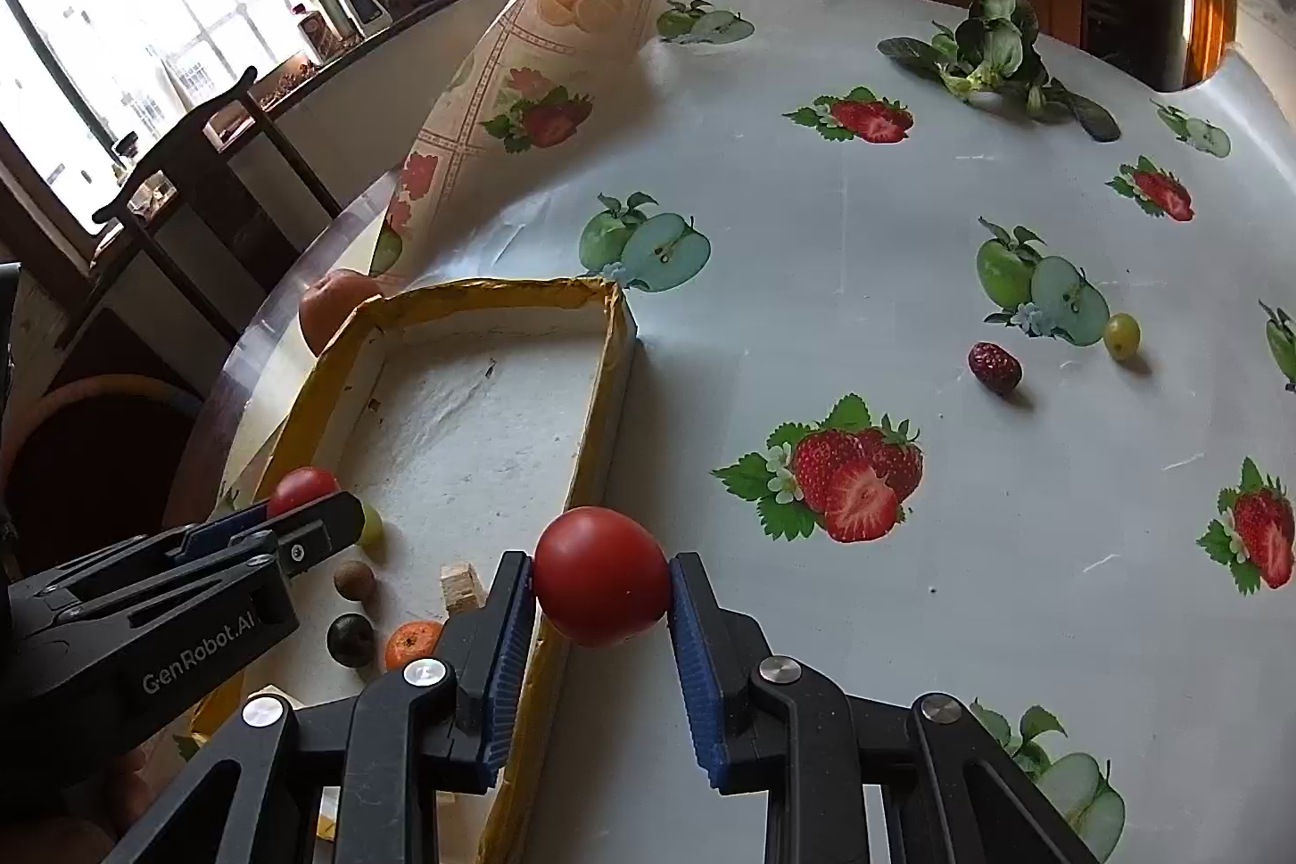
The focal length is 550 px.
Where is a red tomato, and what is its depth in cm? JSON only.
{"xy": [599, 571], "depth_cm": 11.0}
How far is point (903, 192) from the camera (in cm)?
27.8
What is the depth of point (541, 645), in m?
0.185
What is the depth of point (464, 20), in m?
1.092
